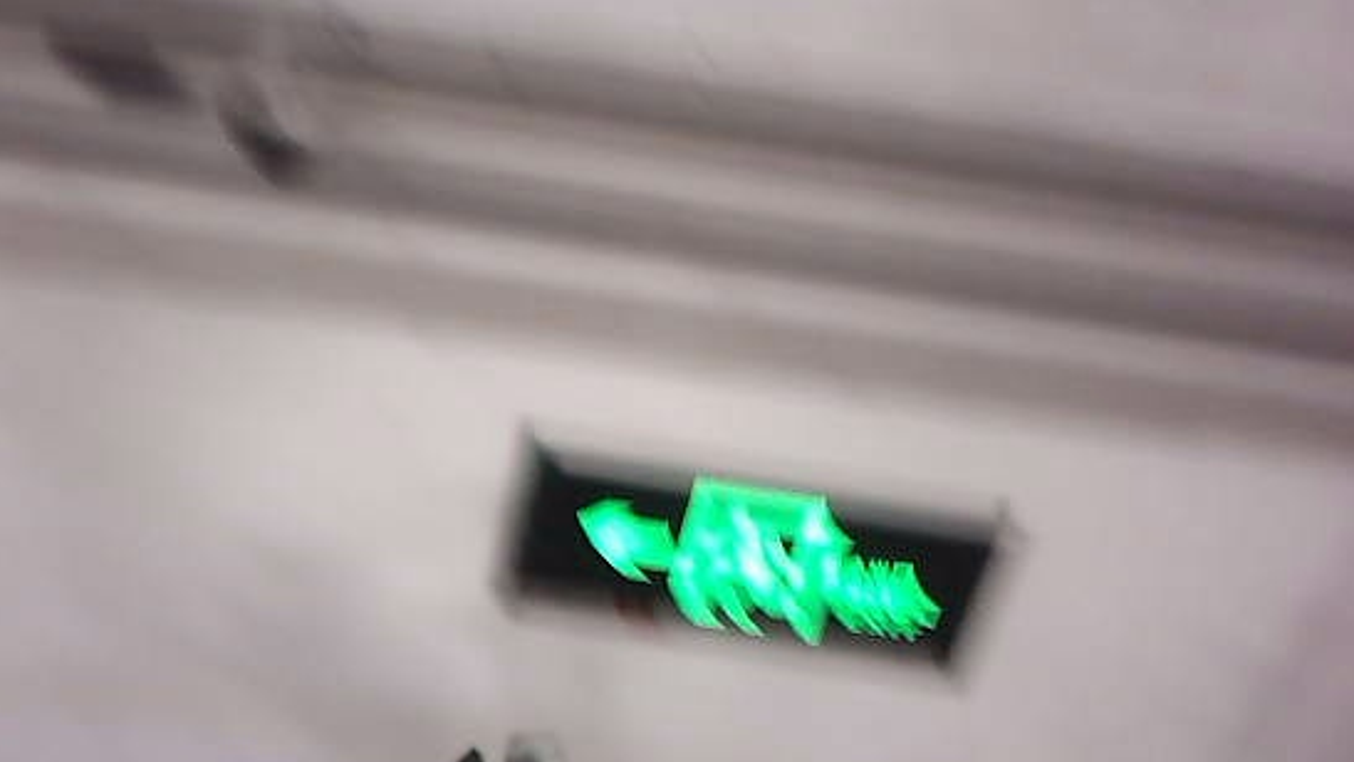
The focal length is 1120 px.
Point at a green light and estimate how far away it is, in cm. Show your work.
Location: (768, 552)
Opposite edges: (587, 533), (920, 586)
Size in pixels = √((920 - 587)² + (586 - 533)²) = 337 px
Actual size ≈ 26.6 cm
Depth = focal length · actual size / size in pixels = 1120 · 26.6 / 337 = 88.4 cm
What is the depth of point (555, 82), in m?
0.419
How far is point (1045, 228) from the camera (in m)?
0.423
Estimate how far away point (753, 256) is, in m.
0.784
